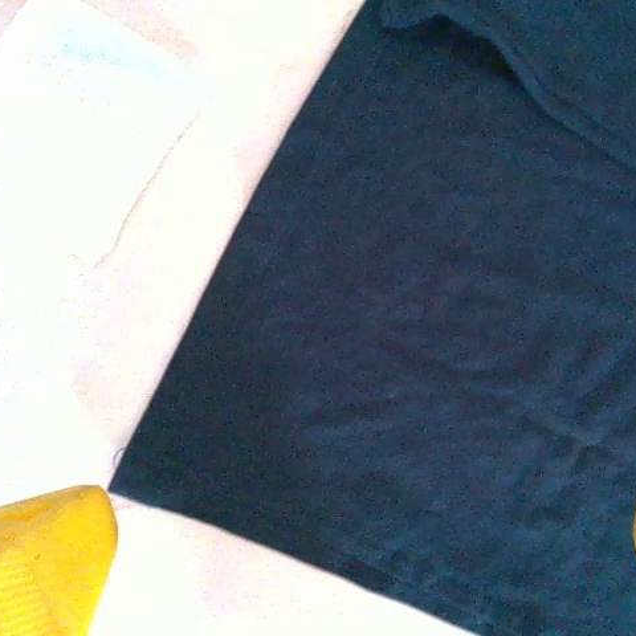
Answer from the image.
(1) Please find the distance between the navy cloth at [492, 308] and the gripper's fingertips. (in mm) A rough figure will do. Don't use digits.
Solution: two hundred millimetres
